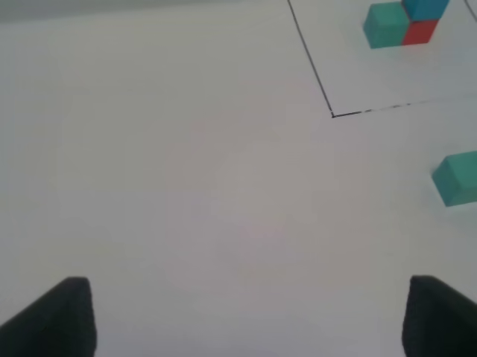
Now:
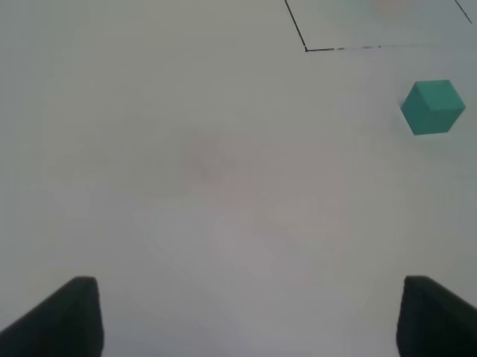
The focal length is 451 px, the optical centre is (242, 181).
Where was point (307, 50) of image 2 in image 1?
[333, 116]
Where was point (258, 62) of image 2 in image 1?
[285, 134]
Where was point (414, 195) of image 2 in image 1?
[447, 278]
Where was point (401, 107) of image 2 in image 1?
[432, 175]
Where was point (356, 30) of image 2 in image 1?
[383, 87]
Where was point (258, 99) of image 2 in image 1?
[288, 176]
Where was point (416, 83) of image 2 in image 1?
[447, 158]
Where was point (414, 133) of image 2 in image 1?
[446, 204]
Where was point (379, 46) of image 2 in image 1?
[408, 104]
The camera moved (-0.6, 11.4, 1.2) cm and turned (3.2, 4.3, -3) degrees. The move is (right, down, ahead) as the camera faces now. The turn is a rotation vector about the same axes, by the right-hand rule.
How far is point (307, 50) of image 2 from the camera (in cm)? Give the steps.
Same point in image 1: (333, 116)
Lens distortion: small
Corrected for the turn = (333, 116) rotated by (-3.2, -4.3, 3) degrees = (300, 146)
Parallax in y = 146 - 50 = 96 px
Pixels from centre = 146 - 181 = -35 px
Depth = (focal length × move down - pixels from centre × move ahead) / parallax = (451 × 11.4 - (-35) × 1.2) / 96 = (5141.4 - (-42)) / 96 = 5183.4 / 96 = 54.0 cm
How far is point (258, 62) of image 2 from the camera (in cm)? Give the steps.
Same point in image 1: (285, 134)
Lens distortion: small
Corrected for the turn = (285, 134) rotated by (-3.2, -4.3, 3) degrees = (253, 161)
Parallax in y = 161 - 62 = 99 px
Pixels from centre = 161 - 181 = -20 px
Depth = (focal length × move down - pixels from centre × move ahead) / parallax = (451 × 11.4 - (-20) × 1.2) / 99 = (5141.4 - (-24)) / 99 = 5165.4 / 99 = 52.2 cm
